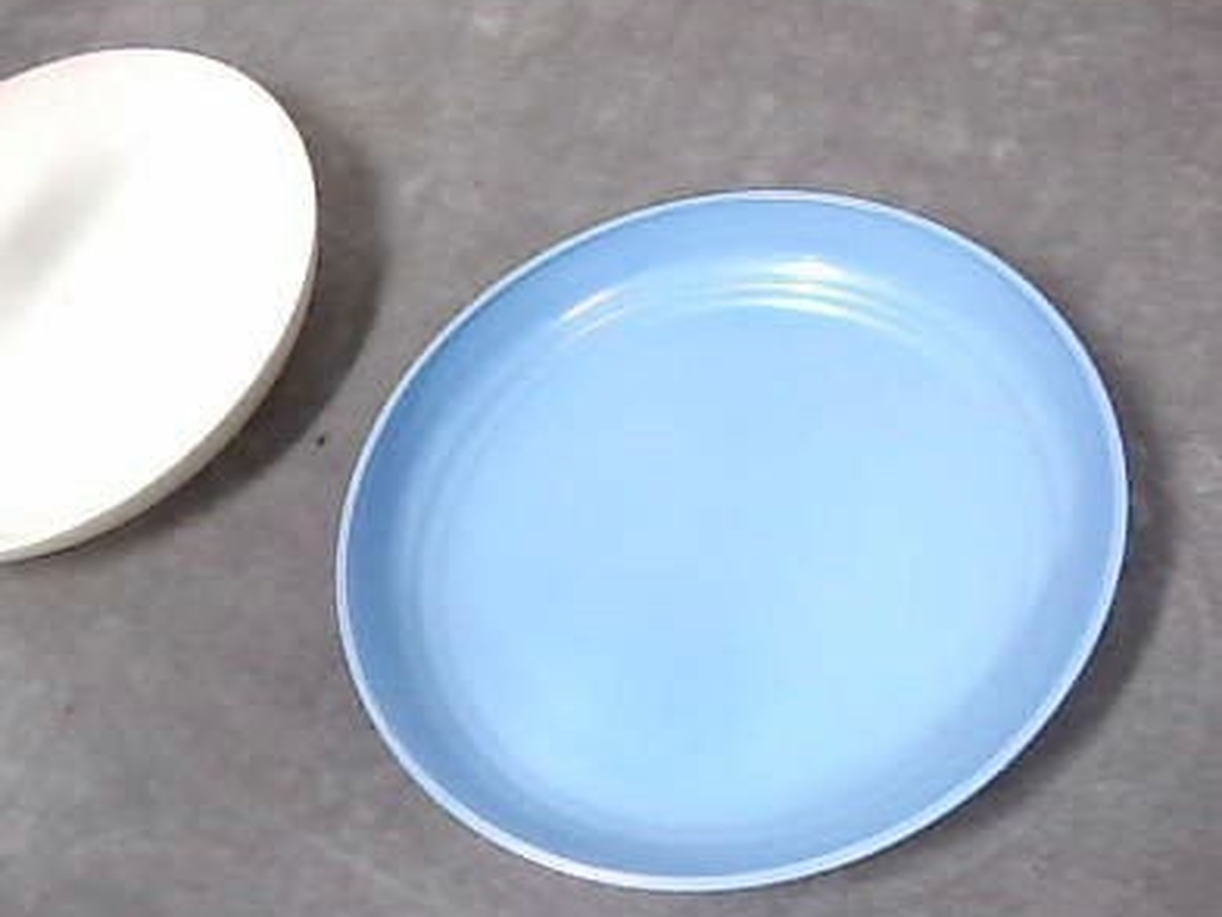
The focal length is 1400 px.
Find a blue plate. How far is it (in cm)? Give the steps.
Location: (734, 538)
Edges: (341, 541), (1123, 541)
Size in pixels = 1123 - 341 = 782 px
Real size ~ 19.7 cm
Depth = focal length * real size / size in pixels = 1400 * 19.7 / 782 = 35.3 cm
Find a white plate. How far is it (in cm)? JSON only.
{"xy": [57, 297], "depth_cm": 48.0}
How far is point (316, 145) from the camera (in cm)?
48.7
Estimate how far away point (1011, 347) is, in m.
0.361
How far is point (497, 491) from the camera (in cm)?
39.7
